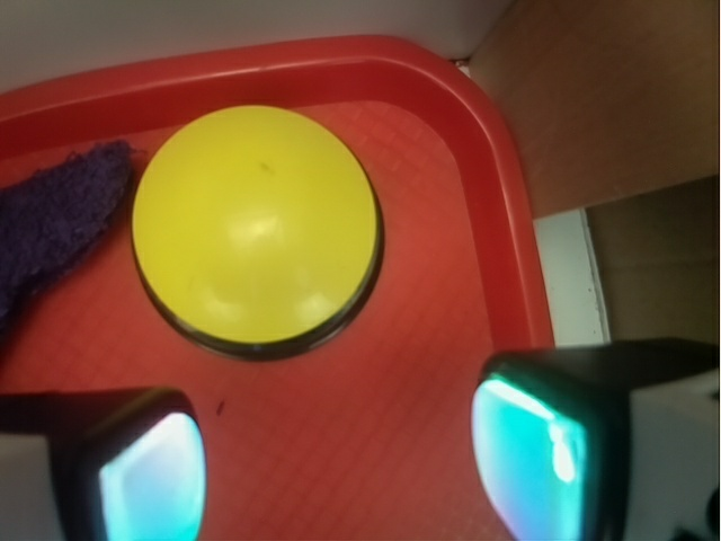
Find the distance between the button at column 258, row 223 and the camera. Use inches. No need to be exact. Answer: 4 in
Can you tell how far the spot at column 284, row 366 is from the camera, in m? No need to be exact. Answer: 0.14 m
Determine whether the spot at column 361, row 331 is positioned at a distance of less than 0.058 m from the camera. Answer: no
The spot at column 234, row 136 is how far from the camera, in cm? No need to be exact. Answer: 10 cm
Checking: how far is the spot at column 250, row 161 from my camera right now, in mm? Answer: 101 mm
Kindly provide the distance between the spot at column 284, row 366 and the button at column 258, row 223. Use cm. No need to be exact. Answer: 6 cm
